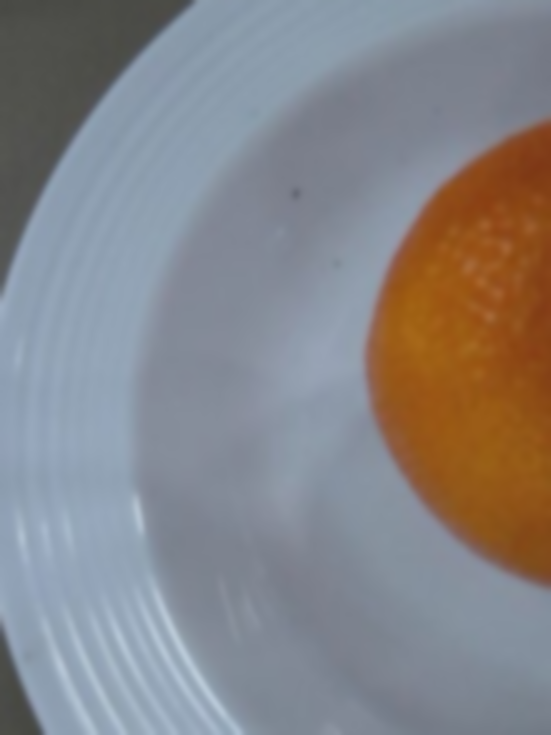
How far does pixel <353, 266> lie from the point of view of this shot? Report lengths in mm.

208

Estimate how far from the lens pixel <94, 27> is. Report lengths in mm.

251

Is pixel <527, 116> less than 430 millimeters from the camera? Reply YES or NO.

YES

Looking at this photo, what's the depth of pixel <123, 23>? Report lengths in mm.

250

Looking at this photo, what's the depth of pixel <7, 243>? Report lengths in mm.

239

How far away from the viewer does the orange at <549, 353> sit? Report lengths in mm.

138

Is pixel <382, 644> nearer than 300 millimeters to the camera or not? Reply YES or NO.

YES

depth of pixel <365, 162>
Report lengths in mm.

207

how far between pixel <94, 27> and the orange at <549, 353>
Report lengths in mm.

165

